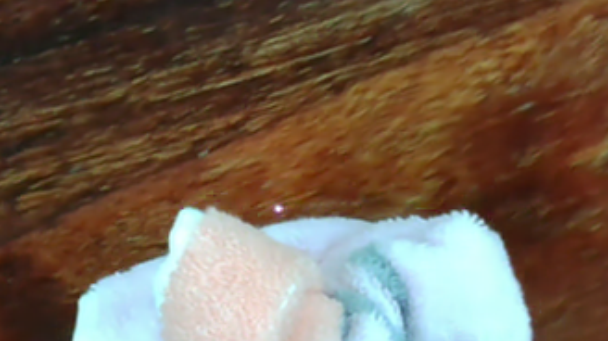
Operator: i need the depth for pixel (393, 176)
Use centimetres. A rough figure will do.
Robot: 29 cm
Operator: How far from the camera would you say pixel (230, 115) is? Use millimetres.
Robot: 289 mm
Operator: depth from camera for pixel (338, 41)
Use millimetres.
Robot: 291 mm
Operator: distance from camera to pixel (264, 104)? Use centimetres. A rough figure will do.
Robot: 29 cm
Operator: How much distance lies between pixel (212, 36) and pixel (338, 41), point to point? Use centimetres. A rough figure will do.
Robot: 4 cm
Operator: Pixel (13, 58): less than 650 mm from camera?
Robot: yes
